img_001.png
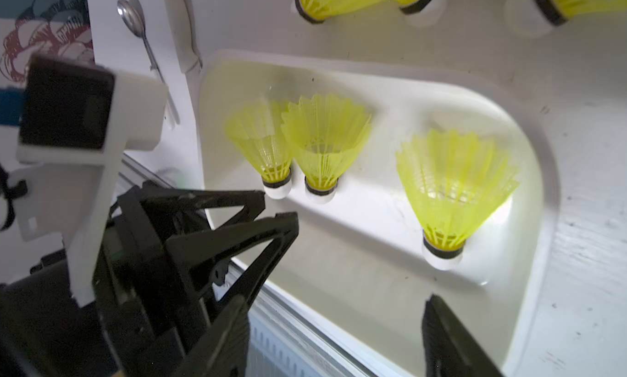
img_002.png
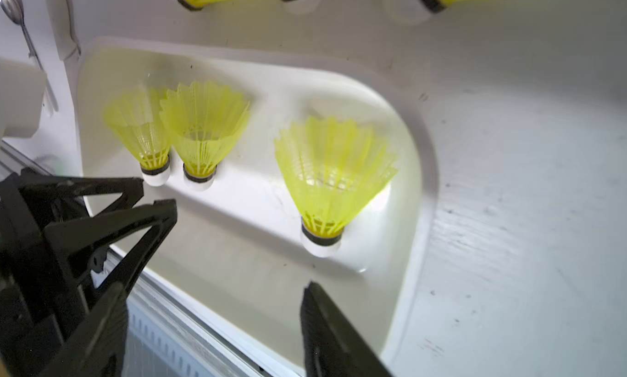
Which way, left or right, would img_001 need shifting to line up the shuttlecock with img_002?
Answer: left
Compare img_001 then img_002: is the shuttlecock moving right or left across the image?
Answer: left
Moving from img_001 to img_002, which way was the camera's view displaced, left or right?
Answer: right
